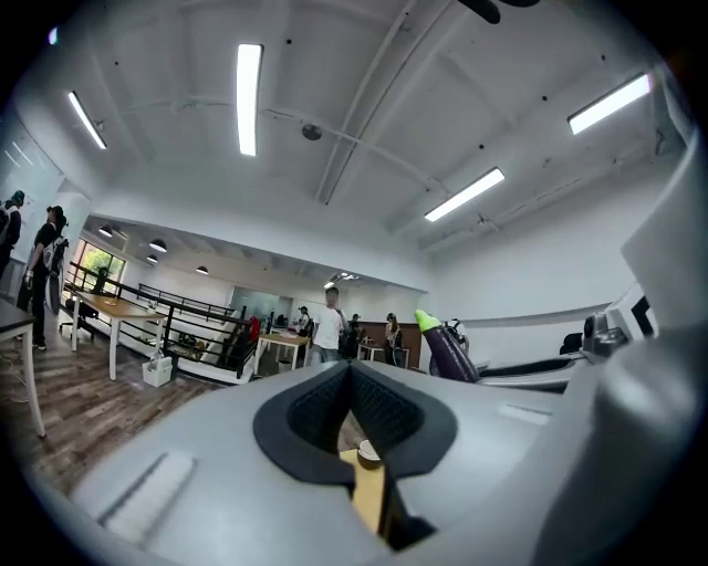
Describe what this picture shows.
A fisheye view past a gripper's dark jaws shows a white-walled room with wooden tables, a dark railing, several people and an eggplant-like object on the right.

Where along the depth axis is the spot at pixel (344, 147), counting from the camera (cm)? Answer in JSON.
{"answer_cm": 200}

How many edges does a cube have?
Twelve edges

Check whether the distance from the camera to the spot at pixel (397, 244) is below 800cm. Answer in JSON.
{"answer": true}

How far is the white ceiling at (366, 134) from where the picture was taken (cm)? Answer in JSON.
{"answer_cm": 172}

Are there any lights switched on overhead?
Yes, several are on.

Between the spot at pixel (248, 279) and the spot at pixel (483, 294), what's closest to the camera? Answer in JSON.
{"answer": "spot at pixel (483, 294)"}

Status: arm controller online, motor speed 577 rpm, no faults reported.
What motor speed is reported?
577 rpm

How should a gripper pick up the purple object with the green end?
Close the jaws gently around its purple middle so it isn't squashed.

